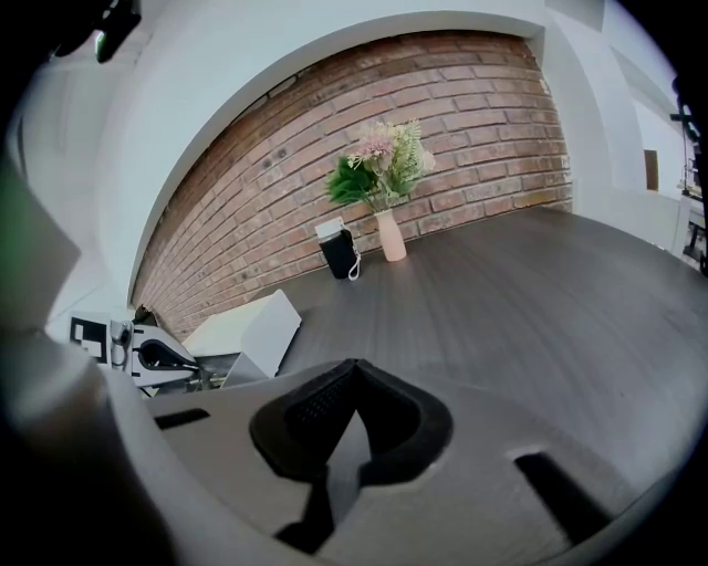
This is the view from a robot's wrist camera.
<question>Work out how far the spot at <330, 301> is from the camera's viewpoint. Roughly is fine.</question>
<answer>15 inches</answer>
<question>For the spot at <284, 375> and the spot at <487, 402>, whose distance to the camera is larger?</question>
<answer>The spot at <284, 375></answer>
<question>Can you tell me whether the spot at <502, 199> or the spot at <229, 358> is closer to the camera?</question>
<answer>The spot at <229, 358></answer>
